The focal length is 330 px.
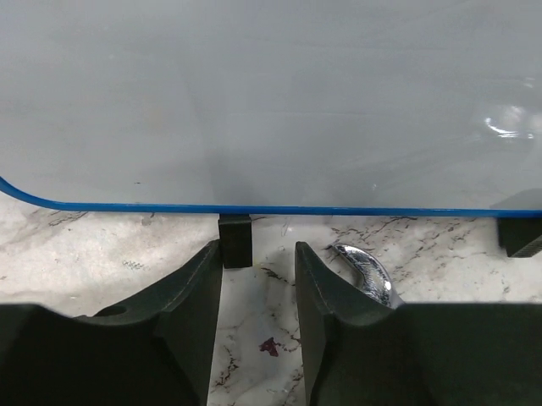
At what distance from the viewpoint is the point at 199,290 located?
0.318 feet

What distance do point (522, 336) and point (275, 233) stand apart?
0.13 meters

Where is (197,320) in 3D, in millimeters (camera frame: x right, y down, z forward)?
(-22, 32, 95)

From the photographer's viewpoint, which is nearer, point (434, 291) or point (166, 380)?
point (166, 380)

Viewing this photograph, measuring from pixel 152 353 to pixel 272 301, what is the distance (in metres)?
0.10

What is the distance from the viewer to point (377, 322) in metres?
0.04

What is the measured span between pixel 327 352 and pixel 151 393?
3.6 centimetres

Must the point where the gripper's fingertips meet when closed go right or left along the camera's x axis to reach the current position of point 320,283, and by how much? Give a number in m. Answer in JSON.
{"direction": "right", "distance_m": 0.020}

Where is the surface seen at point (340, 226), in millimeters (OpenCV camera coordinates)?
(33, 10, 166)

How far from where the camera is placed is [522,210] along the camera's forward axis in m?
0.15

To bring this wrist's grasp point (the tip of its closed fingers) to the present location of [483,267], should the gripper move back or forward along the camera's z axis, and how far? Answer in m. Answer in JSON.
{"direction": "forward", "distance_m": 0.021}

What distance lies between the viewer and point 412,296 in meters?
0.17

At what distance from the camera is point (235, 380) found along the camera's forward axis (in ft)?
0.51

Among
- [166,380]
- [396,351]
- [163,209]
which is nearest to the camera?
[396,351]

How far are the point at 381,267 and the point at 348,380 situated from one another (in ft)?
0.36

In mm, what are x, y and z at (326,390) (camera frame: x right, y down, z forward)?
(11, 39, 70)

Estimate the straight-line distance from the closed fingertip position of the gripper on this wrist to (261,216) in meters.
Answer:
0.02

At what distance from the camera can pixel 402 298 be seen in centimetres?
16.5

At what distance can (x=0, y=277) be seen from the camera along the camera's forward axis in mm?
150

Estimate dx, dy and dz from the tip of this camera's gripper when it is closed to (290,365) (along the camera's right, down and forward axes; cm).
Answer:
(1.4, 5.7, 0.9)

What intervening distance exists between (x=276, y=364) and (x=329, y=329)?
110mm

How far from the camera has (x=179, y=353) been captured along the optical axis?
0.255ft

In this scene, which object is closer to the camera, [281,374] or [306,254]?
[306,254]

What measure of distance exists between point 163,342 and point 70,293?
113 mm

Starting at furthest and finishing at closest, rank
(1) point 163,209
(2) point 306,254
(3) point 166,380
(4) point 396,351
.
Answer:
(1) point 163,209, (2) point 306,254, (3) point 166,380, (4) point 396,351

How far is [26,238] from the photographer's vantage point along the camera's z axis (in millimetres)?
153

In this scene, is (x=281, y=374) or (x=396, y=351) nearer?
(x=396, y=351)
